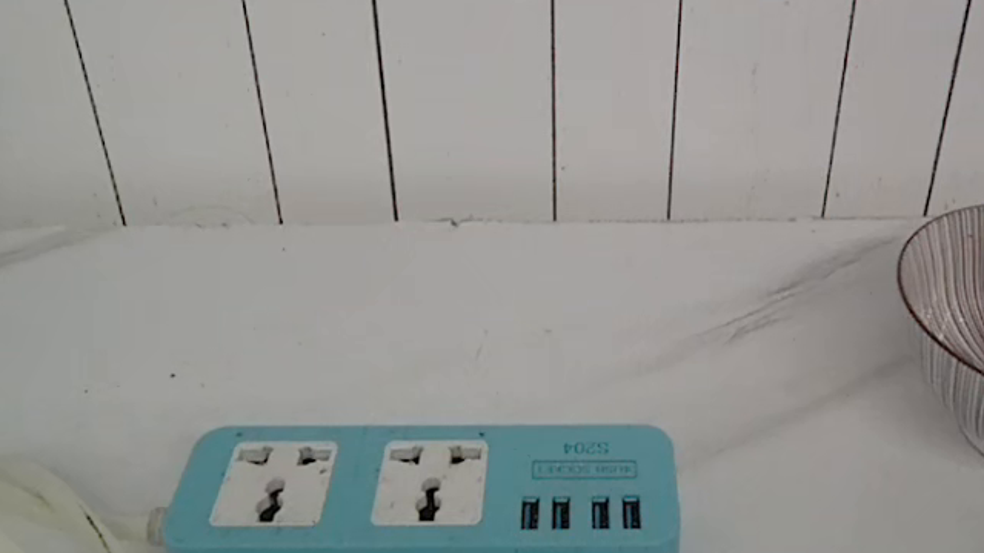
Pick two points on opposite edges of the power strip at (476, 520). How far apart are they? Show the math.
True size ≈ 15.3 cm
Edge pixels: (165, 520), (678, 520)
Apparent size = 678 − 165 = 513 px
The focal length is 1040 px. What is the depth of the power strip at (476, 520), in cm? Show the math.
Distance = focal length × true size ÷ apparent size = 1040 × 15.3 ÷ 513 = 31.0 cm
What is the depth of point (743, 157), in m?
0.485
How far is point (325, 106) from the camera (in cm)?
46.5
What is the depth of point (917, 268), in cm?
37.7
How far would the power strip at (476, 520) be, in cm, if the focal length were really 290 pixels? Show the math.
Distance = focal length × true size ÷ apparent size = 290 × 15.3 ÷ 513 = 8.6 cm
